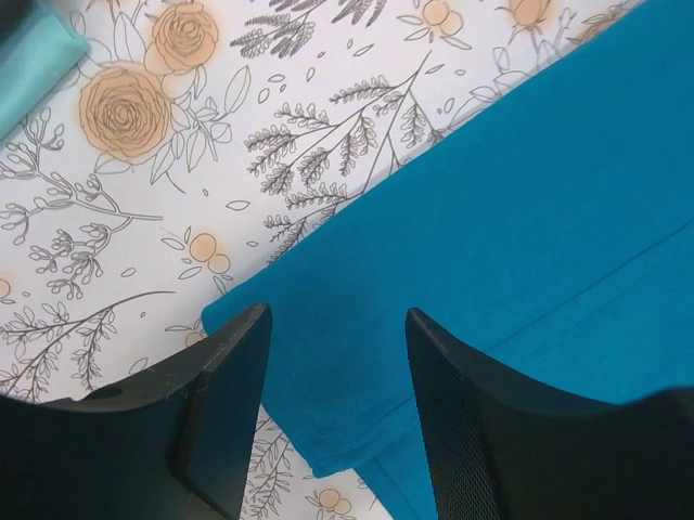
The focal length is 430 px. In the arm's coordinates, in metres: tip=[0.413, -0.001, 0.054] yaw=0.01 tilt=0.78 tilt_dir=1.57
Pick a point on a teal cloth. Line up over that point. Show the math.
Teal cloth: at (538, 233)
Spot straight below the gripper: (335, 299)
Gap right in the image ≈ 0.086 m
Gap up in the image ≈ 0.028 m
Image right, in the arm's axes = (cos(yaw), sin(yaw)) = (cos(0.01), sin(0.01)) = (1.000, 0.010)
Image up, in the arm's axes = (-sin(yaw), cos(yaw)) = (-0.010, 1.000)
Move = gap right × image right + gap up × image up = 0.086 × (1.000, 0.010) + 0.028 × (-0.010, 1.000) = (0.086, 0.029) m
Goal = tip + move = (0.413, -0.001) + (0.086, 0.029) = (0.499, 0.028) m
Length of the move = √(0.086² + 0.029²) = 0.091 m
Lined up before the move (within 0.02 m)? 0.091 ≥ 0.02, so no
